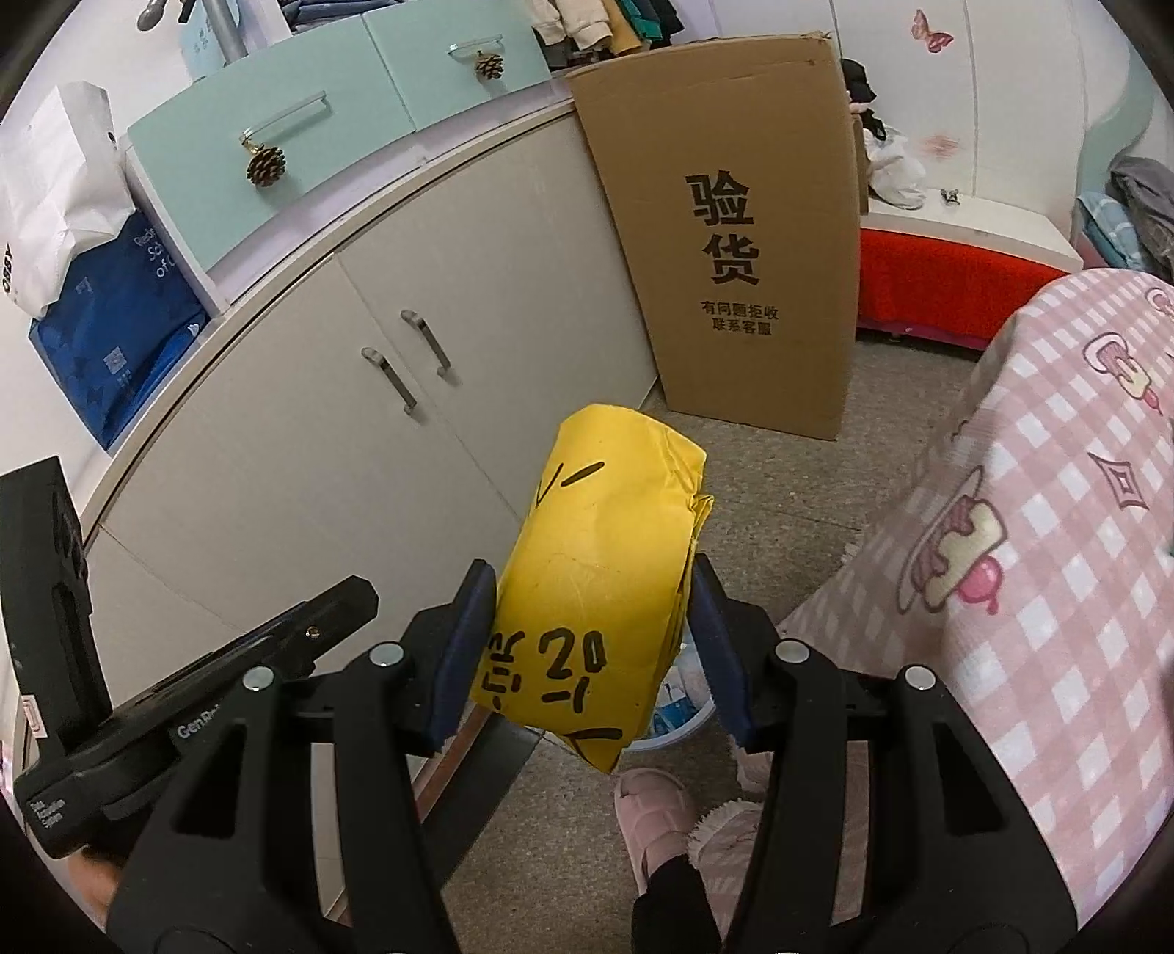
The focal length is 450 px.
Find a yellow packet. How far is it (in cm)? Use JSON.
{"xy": [593, 591], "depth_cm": 10.1}
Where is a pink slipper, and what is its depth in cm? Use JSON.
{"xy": [654, 806], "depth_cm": 43.6}
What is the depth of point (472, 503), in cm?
67.3
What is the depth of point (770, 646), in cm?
7.9
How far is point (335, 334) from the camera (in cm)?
42.9
